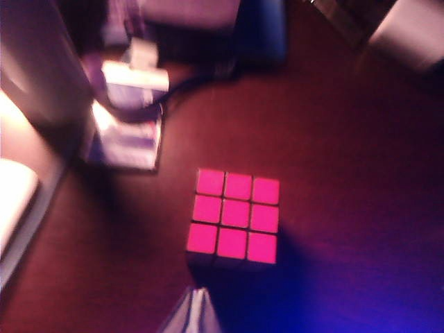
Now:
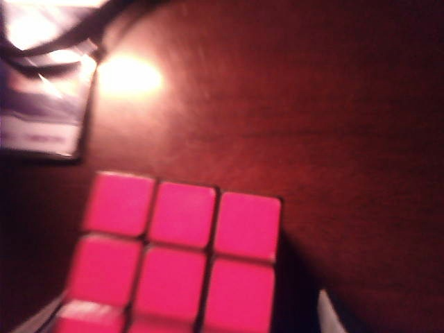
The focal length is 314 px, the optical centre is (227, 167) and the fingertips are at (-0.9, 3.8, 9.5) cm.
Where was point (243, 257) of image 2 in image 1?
[264, 203]
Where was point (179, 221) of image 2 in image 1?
[236, 189]
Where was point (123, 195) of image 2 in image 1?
[210, 179]
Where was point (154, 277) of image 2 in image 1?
[227, 209]
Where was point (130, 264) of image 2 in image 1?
[217, 206]
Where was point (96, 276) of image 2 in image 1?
[202, 209]
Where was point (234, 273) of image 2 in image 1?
[261, 209]
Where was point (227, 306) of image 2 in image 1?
[259, 221]
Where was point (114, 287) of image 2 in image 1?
[212, 215]
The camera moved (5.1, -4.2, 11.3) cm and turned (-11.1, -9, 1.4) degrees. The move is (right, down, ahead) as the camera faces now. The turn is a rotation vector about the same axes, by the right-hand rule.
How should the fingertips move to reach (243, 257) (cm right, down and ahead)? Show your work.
Match in image 1: (264, 203)
Lens distortion: small
Without the rotation = (264, 203) rotated by (11.1, 9, -1.4) degrees = (315, 140)
Shift in y = 140 - 257 = -117 px
Pixels from centre = 140 - 167 = -27 px
Depth = (focal length * move down - pixels from centre * move ahead) / shift = (314 * (-4.2) - (-27) * 11.3) / (-117) = (-1318.8 - (-305.1)) / (-117) = -1013.7 / (-117) = 8.7 cm
Right of the camera = (x - centre x) * depth / focal length = (243 - 227) * 8.7 / 314 = 0.4 cm
Down from the camera = (y - centre y) * depth / focal length = (257 - 167) * 8.7 / 314 = 2.5 cm
From the fingertips = (right, down, depth) - fingertips = (0.4, 2.5, 8.7) - (-0.9, 3.8, 9.5) = (1.3, -1.3, -0.8) cm
Would the fingertips close on that exact spot? maybe
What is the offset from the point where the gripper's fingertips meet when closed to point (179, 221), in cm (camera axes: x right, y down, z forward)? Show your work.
Match in image 1: (236, 189)
Lens distortion: small
Without the rotation = (236, 189) rotated by (11.1, 9, -1.4) degrees = (286, 127)
Shift in x = 286 - 179 = 107 px
Pixels from centre = 286 - 227 = 59 px
Depth = (focal length * move right - pixels from centre * move ahead) / shift = (314 * 5.1 - 59 * 11.3) / 107 = (1601.4 - 666.7) / 107 = 934.7 / 107 = 8.7 cm
Right of the camera = (x - centre x) * depth / focal length = (179 - 227) * 8.7 / 314 = -1.3 cm
Down from the camera = (y - centre y) * depth / focal length = (221 - 167) * 8.7 / 314 = 1.5 cm
From the fingertips = (right, down, depth) - fingertips = (-1.3, 1.5, 8.7) - (-0.9, 3.8, 9.5) = (-0.4, -2.3, -0.8) cm
Would the fingertips close on that exact spot? no
